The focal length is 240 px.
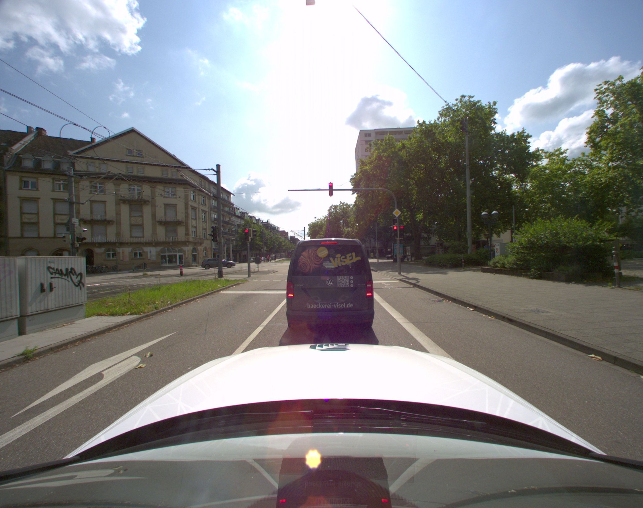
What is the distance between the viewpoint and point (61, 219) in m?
37.7

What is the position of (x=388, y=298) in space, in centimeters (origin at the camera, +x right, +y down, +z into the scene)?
(209, 150, 807)

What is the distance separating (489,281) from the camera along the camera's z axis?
9.95 m

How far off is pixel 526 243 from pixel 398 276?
20.5ft

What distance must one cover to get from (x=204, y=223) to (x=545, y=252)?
177ft

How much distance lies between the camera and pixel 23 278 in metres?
4.45

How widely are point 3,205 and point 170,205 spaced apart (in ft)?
67.9

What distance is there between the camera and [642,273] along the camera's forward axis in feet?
31.1

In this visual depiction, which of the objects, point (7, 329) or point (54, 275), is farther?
point (54, 275)

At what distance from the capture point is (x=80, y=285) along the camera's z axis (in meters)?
5.48

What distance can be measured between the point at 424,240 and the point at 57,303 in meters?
78.9

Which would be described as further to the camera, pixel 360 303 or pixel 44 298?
pixel 44 298

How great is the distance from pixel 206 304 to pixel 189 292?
2242mm

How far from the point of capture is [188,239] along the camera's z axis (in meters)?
44.5

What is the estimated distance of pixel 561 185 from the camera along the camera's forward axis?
126 ft

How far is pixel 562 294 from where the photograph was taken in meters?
6.84

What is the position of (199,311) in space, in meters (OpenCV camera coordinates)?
(-3.43, 1.57, 6.53)

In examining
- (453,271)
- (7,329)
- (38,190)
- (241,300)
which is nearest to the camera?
(7,329)

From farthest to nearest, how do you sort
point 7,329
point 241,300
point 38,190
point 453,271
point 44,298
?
point 38,190, point 453,271, point 241,300, point 44,298, point 7,329

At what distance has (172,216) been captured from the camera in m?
43.9

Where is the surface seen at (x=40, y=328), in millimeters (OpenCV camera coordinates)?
(-5555, 1448, 4683)

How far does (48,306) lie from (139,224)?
151 ft
